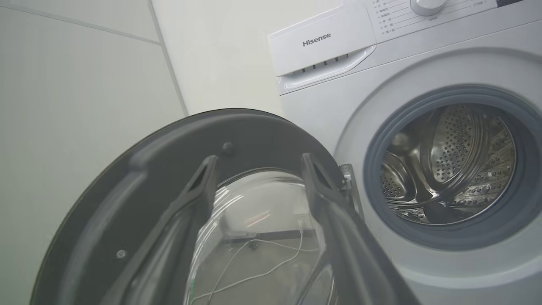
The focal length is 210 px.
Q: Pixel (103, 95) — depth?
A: 78.3 cm
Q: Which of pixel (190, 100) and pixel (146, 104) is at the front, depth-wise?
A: pixel (146, 104)
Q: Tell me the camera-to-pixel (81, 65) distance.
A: 73.3 cm
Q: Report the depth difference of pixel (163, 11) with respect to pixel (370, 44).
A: 72.2 cm
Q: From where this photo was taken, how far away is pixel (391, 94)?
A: 39.9 cm
